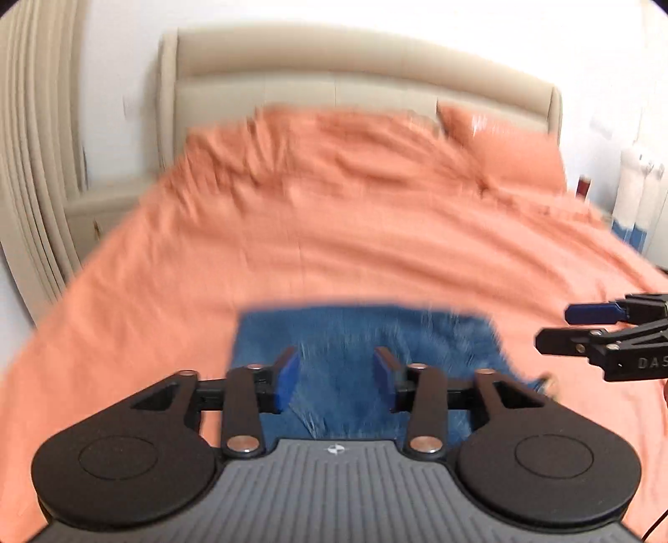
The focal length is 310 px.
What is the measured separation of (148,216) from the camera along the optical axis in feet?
2.061

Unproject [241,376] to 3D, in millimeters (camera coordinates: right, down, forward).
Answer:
(-29, 32, 91)

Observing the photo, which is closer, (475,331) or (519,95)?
(475,331)

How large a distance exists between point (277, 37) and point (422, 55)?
1.971 feet

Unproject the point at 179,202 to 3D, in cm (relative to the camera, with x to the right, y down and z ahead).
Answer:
(-39.2, -18.8, 70.6)

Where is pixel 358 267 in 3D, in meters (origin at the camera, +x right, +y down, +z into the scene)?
(0.040, -0.014, 0.494)

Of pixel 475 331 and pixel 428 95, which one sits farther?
pixel 428 95

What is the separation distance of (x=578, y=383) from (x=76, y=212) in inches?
61.83

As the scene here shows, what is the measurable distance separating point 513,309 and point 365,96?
39.93 inches

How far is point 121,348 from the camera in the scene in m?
0.308

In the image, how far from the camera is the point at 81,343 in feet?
0.967

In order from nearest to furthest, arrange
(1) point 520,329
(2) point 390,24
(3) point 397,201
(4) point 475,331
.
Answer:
(4) point 475,331
(1) point 520,329
(3) point 397,201
(2) point 390,24

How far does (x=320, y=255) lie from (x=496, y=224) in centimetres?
49.4

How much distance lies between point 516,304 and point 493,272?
85mm

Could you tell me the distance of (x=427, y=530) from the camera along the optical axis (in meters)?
0.035

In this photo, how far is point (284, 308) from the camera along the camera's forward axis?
1.255 feet

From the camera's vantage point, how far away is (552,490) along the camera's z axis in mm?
36

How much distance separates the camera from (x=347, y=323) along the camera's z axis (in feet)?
1.193

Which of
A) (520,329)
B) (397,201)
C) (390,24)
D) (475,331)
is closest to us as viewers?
(475,331)

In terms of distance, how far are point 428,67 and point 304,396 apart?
133.4cm

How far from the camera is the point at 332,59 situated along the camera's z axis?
100.8cm

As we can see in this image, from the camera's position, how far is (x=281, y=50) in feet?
3.153

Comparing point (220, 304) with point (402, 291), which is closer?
point (220, 304)
